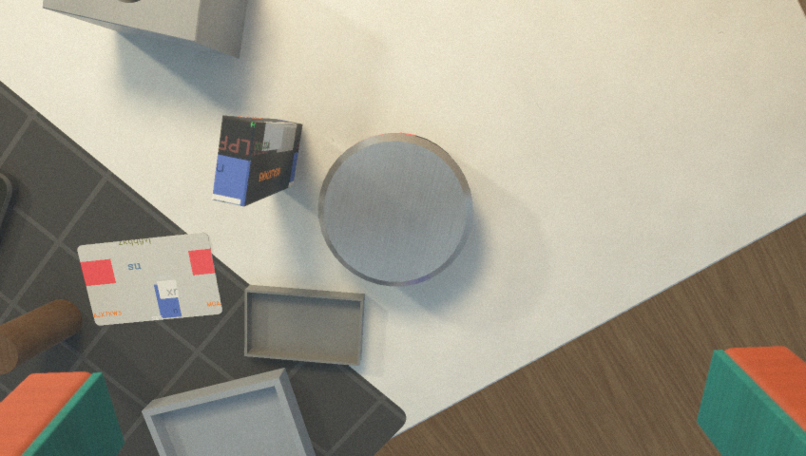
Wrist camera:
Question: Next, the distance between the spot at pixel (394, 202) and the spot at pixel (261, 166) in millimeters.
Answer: 72 mm

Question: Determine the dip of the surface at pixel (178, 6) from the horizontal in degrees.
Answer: 0°

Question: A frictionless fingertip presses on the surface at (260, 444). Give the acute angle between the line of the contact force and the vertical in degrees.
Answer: 0°

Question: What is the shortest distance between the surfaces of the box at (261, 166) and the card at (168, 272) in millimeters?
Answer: 53 mm

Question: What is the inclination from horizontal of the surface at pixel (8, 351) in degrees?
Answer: 0°

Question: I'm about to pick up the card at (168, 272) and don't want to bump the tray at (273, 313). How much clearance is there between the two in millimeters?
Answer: 18 mm

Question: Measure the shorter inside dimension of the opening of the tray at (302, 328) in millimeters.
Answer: 41 mm

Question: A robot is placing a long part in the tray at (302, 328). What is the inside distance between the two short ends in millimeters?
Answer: 70 mm

